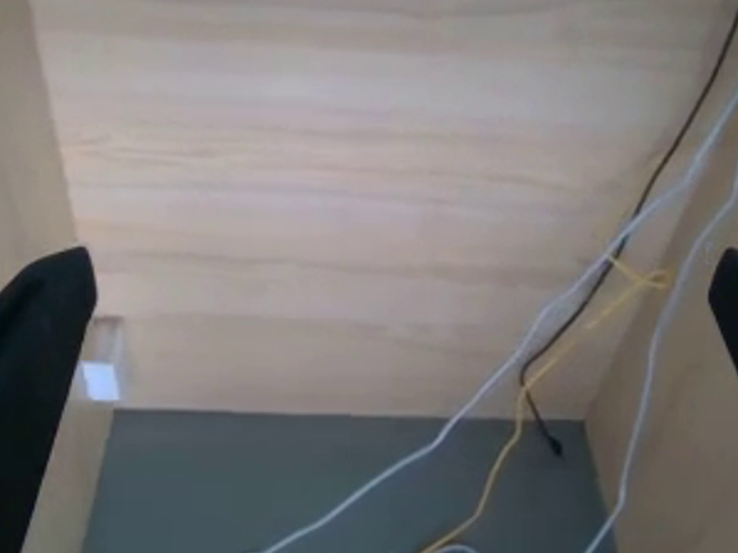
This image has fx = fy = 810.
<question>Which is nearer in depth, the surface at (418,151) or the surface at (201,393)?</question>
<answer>the surface at (418,151)</answer>
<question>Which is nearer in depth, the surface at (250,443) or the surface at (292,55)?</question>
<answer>the surface at (292,55)</answer>
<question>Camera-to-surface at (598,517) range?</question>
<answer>1.191m</answer>
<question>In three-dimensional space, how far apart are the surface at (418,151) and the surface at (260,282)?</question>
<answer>0.276m</answer>
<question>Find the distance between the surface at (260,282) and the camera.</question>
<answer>1.079m</answer>
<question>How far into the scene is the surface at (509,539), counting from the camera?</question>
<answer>1.157m</answer>
